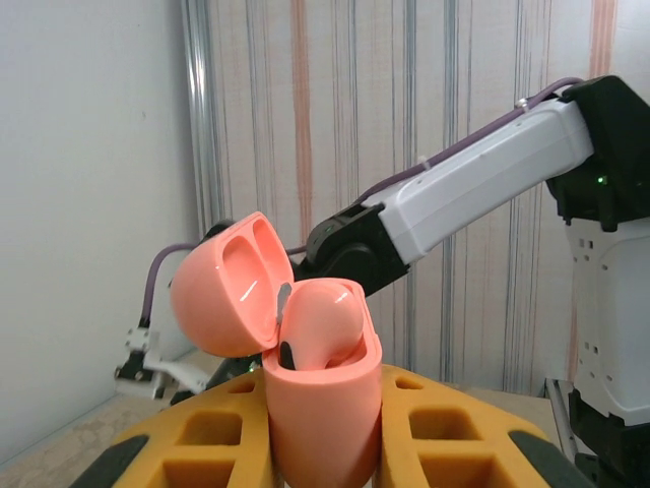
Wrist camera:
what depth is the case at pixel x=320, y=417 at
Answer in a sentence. Measured from the camera, the case at pixel x=320, y=417 is 2.5 in away.
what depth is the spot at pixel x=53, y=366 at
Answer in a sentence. Measured from the camera, the spot at pixel x=53, y=366 is 27.6 in away.
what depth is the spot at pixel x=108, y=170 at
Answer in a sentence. Measured from the camera, the spot at pixel x=108, y=170 is 30.5 in away.
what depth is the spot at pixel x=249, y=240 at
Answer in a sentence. Measured from the camera, the spot at pixel x=249, y=240 is 3.5 in away.
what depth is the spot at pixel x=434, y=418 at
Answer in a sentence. Measured from the camera, the spot at pixel x=434, y=418 is 2.8 in away.
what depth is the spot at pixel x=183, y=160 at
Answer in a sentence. Measured from the camera, the spot at pixel x=183, y=160 is 37.7 in away.
